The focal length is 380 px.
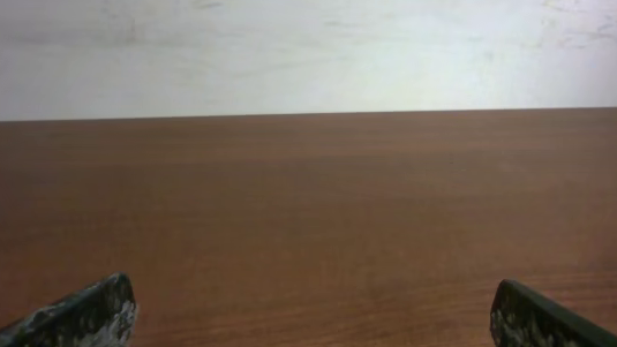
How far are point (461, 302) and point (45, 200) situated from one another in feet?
1.434

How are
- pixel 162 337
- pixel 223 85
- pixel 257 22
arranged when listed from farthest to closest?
pixel 223 85 → pixel 257 22 → pixel 162 337

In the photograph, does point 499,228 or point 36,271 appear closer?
point 36,271

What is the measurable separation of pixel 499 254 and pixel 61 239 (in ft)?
1.380

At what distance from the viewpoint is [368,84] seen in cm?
62.2

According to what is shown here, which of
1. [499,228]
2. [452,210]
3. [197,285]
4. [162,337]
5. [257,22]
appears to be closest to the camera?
[162,337]

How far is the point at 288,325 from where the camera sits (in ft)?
0.938

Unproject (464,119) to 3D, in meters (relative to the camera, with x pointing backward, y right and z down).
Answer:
(-0.627, 0.266, -0.093)

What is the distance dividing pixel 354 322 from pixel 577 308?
0.186 meters

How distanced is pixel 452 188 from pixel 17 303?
43.8 cm

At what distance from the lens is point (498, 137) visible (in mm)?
570

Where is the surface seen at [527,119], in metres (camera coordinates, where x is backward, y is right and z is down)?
(-0.634, 0.382, -0.094)

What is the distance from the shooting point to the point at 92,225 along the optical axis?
38.1 centimetres

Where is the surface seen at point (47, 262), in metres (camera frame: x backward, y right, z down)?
(-0.338, -0.231, 0.079)

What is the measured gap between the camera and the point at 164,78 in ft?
1.907

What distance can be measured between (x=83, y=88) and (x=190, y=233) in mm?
358

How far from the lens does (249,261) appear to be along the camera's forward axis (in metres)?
0.343

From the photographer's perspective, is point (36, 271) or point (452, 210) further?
point (452, 210)

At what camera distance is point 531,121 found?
0.629 m

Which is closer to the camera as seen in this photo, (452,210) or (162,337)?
(162,337)

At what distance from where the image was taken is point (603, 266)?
1.118 ft

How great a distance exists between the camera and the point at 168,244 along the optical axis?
0.360m

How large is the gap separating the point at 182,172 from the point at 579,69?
694 mm
